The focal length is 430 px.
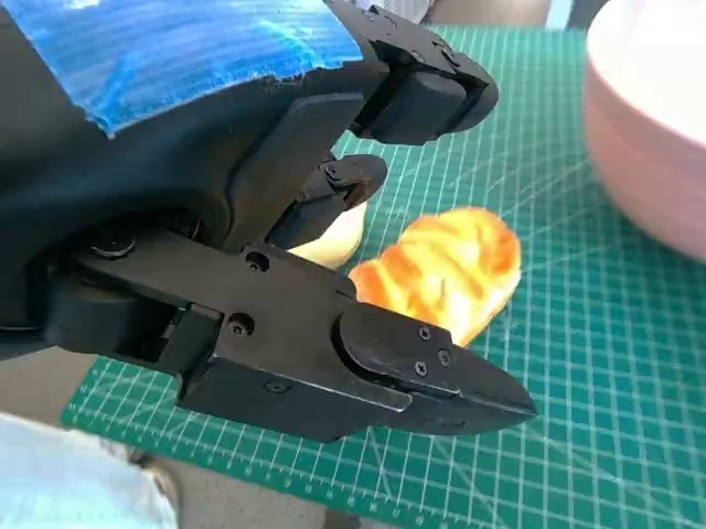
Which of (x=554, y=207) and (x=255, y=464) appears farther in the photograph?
(x=554, y=207)

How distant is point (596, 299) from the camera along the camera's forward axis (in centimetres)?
23.1

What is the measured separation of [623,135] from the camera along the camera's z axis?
0.611 ft

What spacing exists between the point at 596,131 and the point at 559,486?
0.531 ft

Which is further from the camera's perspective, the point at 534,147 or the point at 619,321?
the point at 534,147

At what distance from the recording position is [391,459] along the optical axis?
0.19m

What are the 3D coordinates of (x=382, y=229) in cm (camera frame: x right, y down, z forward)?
(2.0, -2.4, 27.8)

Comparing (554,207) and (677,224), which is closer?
(677,224)

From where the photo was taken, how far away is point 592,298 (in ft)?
0.76

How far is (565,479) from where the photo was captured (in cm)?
18.1

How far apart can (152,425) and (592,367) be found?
8.64 inches

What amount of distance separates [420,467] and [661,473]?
99mm

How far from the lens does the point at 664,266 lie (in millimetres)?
239

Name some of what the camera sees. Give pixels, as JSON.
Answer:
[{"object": "bun", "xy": [332, 236]}, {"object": "loaf", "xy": [447, 272]}]

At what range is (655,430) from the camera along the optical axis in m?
0.19

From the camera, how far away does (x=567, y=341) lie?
219mm

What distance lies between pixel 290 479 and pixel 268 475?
0.035ft

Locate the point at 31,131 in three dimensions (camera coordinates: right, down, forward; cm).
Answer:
(-3.6, -1.5, 4.9)
